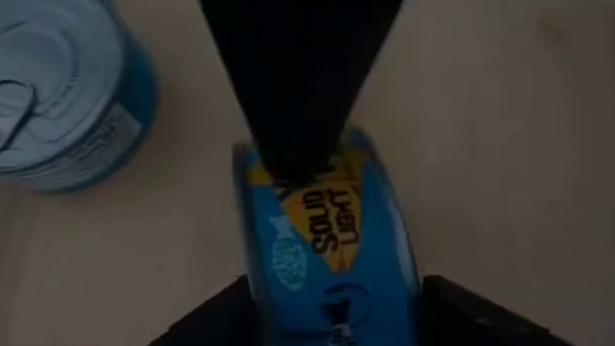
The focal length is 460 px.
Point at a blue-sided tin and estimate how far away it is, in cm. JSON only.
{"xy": [34, 94], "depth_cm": 16.9}
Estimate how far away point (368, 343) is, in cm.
9.3
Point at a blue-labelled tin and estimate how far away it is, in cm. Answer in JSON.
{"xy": [328, 249], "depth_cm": 9.2}
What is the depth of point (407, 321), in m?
0.09
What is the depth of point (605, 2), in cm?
19.0
